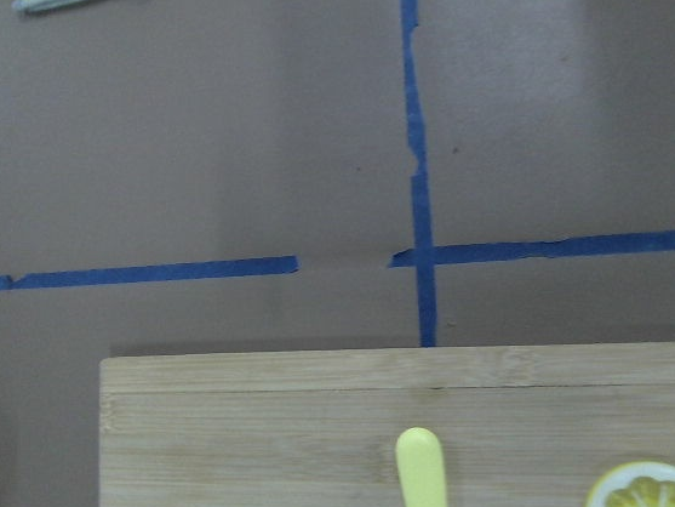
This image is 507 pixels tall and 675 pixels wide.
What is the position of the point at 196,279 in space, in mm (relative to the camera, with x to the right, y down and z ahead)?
(-84, 16, 335)

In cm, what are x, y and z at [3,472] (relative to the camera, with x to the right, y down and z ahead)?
(-21.0, 13.8, 35.4)

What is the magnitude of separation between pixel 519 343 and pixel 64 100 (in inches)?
12.68

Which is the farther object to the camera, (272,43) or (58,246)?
(58,246)

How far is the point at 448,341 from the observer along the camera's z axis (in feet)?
0.97

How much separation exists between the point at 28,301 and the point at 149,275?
8.8 centimetres

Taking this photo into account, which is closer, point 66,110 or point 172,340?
point 172,340

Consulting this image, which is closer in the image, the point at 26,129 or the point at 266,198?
the point at 266,198

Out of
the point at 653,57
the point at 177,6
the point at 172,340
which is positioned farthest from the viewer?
the point at 177,6

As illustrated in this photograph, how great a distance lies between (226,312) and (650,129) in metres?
0.25

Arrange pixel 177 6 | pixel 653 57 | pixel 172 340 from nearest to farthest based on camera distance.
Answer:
pixel 653 57
pixel 172 340
pixel 177 6

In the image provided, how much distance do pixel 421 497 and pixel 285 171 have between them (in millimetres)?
189

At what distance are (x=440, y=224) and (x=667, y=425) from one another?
142mm

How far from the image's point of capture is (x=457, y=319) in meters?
0.30

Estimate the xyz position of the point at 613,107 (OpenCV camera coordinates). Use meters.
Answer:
(0.143, -0.076, 0.288)

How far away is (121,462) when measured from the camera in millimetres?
317

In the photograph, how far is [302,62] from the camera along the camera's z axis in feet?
1.09

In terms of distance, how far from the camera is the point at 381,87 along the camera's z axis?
0.32 meters

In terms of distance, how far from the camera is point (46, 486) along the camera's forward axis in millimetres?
345

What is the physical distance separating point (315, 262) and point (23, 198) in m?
0.21

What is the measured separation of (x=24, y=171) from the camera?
1.222ft

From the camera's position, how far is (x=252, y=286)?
326 millimetres

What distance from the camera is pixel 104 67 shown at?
0.37 meters
